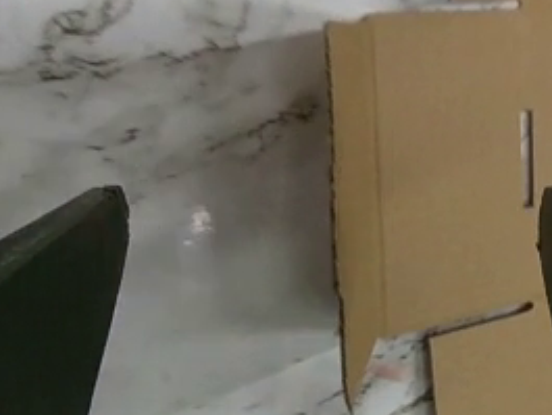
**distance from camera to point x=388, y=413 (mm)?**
243

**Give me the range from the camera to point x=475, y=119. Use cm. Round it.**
23

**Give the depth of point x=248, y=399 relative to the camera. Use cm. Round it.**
22

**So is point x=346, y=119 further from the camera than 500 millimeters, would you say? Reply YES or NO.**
NO

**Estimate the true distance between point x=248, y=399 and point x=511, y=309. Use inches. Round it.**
3

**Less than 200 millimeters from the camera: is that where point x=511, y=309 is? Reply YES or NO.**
NO

